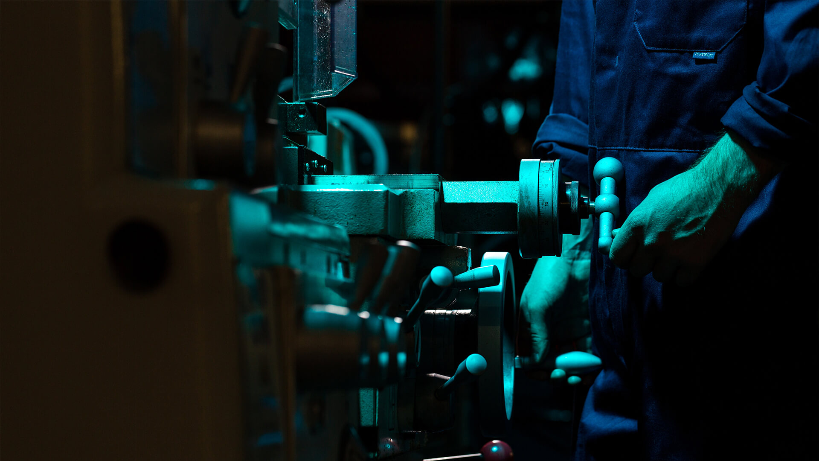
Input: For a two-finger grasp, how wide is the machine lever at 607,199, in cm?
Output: 2.6 cm.
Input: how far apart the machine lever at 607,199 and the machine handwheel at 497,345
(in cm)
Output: 21.7 cm.
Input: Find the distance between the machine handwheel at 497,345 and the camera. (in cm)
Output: 85.0 cm.
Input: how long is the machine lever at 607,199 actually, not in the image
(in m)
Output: 0.101 m.
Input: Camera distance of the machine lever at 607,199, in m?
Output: 0.964 m.
